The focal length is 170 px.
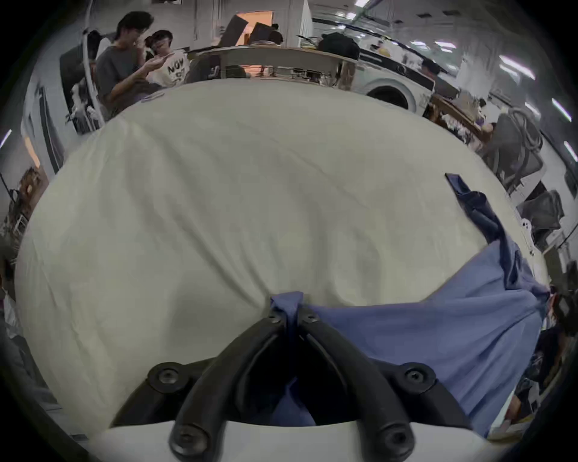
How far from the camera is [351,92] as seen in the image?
56.3 cm
